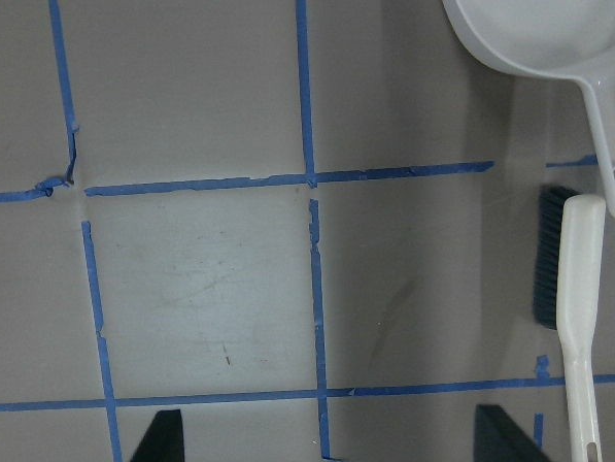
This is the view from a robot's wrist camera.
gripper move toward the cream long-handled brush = 9.7 inches right, then 0.2 inches up, then 11.4 inches forward.
